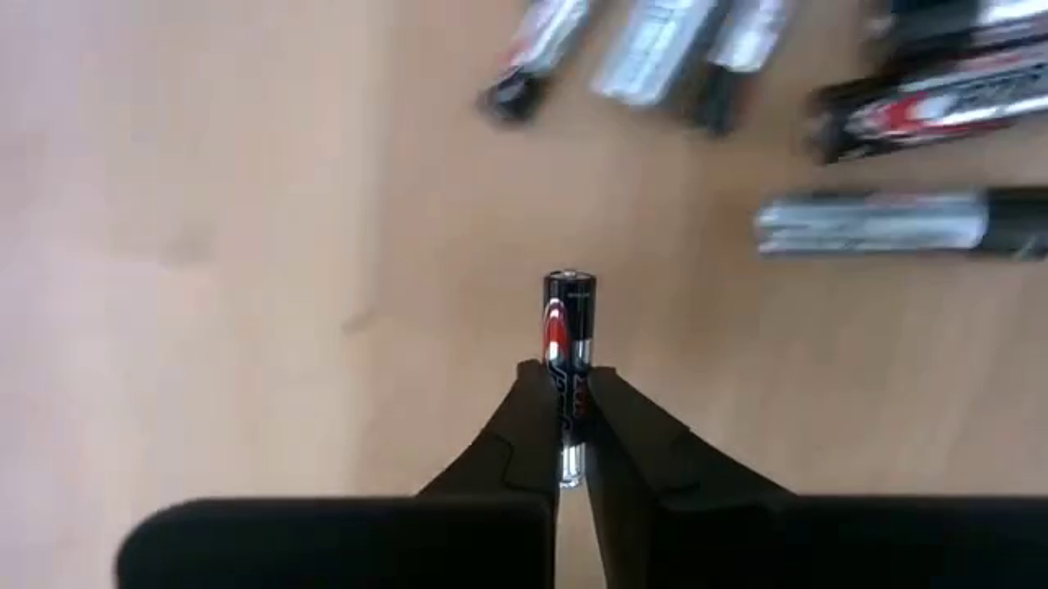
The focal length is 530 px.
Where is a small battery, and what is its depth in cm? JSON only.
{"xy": [886, 113], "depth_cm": 9.4}
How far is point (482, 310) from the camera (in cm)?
13.2
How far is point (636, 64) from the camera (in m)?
0.106
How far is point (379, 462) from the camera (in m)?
0.150
